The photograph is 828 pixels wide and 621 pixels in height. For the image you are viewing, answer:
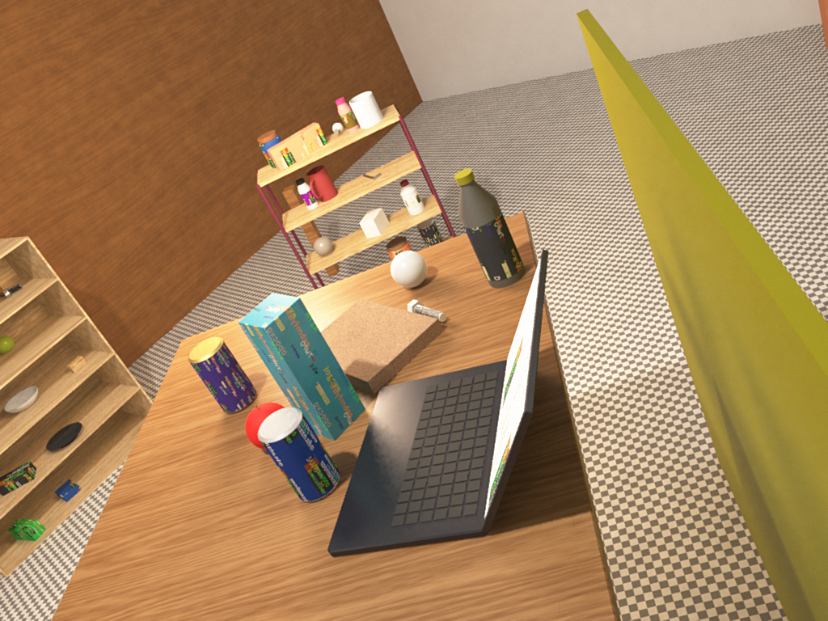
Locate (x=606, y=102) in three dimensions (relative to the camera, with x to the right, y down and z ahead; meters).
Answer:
(0.336, -0.365, 1.433)

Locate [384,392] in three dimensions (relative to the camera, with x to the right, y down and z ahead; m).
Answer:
(-0.045, 0.125, 1.243)

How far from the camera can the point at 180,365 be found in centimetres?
164.5

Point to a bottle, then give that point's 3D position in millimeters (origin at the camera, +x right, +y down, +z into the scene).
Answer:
[488, 232], at (121, -126, 1319)

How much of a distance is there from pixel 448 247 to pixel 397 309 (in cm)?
22.8

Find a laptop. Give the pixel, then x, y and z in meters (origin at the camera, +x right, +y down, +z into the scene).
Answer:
[443, 449], at (0.039, 0.182, 1.076)

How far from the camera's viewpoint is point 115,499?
133.6cm

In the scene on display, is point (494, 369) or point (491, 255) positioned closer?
point (494, 369)

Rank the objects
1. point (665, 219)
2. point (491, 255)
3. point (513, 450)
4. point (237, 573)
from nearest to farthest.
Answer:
1. point (513, 450)
2. point (237, 573)
3. point (665, 219)
4. point (491, 255)

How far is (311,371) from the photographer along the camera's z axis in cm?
117.3

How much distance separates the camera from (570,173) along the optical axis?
11.438 ft

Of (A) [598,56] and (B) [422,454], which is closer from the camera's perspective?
(B) [422,454]

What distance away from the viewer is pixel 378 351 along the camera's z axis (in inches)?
52.01

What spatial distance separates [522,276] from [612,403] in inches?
37.91

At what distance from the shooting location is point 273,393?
140.3cm

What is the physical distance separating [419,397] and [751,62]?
3120mm

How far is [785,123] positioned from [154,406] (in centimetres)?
258.1

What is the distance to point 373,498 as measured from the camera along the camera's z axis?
1.054 m

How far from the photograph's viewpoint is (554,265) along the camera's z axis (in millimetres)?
2926
